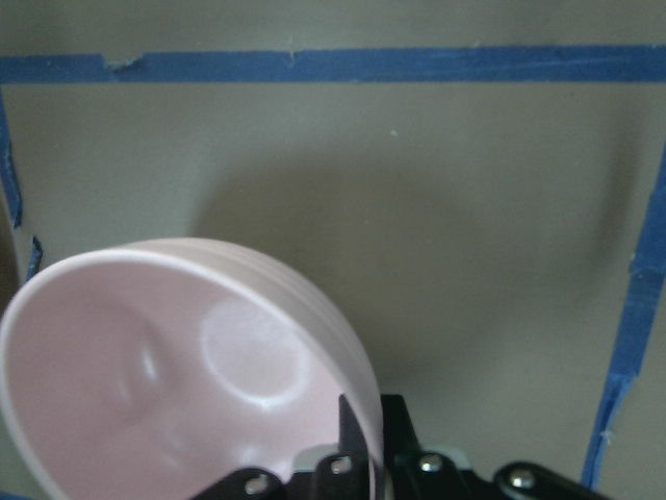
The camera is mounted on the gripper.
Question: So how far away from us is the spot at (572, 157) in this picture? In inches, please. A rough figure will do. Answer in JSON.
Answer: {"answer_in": 6}

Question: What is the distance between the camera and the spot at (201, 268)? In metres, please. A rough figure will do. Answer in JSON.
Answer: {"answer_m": 0.14}

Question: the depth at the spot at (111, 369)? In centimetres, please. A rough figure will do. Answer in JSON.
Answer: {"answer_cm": 18}

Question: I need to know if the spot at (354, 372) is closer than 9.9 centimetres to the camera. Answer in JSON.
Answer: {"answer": false}

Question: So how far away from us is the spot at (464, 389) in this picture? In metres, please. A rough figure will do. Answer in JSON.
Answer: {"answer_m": 0.18}

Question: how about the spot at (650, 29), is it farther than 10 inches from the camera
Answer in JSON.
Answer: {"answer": false}

